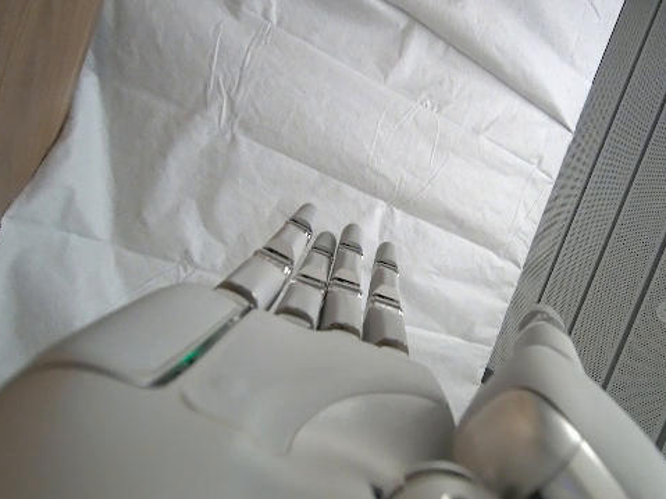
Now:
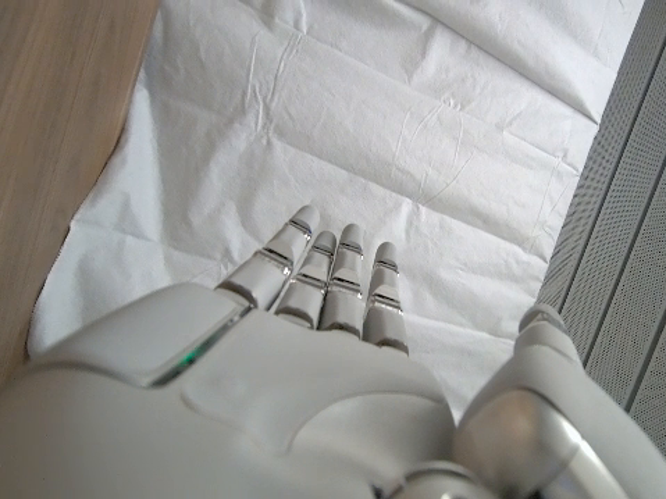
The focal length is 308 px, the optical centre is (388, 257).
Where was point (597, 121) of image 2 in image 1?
[571, 129]
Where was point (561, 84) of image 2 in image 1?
[537, 91]
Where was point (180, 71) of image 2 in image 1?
[134, 57]
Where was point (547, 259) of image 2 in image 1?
[520, 264]
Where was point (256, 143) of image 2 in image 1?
[219, 139]
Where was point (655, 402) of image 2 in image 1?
[620, 403]
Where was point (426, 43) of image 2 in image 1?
[403, 42]
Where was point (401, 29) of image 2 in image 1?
[377, 26]
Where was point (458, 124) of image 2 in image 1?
[434, 127]
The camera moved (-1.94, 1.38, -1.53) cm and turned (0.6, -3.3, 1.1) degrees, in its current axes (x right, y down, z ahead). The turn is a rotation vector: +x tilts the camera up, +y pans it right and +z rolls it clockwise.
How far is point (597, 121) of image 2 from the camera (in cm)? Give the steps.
Match in image 1: (571, 129)
Lens distortion: small, but non-square pixels can throw off triangulation
Estimated depth ≈ 72.2 cm
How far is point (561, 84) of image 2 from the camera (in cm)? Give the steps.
Match in image 1: (537, 91)
Lens distortion: small, but non-square pixels can throw off triangulation
Estimated depth ≈ 67.2 cm
